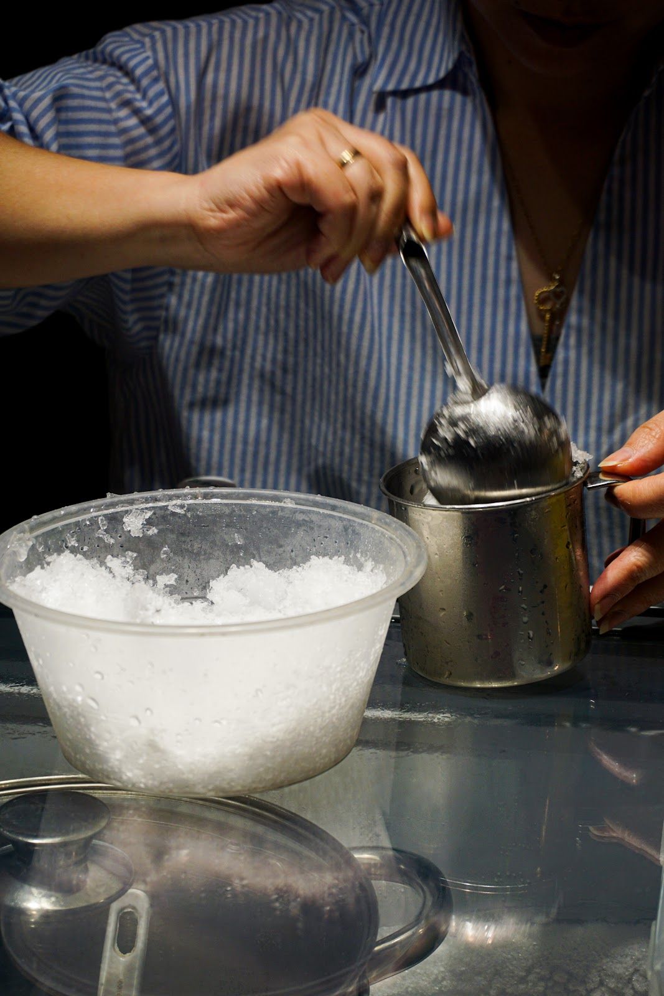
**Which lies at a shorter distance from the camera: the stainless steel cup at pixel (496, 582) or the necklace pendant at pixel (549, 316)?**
the stainless steel cup

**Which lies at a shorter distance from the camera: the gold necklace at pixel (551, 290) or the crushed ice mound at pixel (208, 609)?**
the crushed ice mound

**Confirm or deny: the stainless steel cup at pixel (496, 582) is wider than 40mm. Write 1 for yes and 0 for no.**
1

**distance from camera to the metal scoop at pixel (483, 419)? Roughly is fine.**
approximately 69cm

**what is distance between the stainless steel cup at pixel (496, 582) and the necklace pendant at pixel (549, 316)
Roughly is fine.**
approximately 38cm

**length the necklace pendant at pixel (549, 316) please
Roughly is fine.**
approximately 6cm

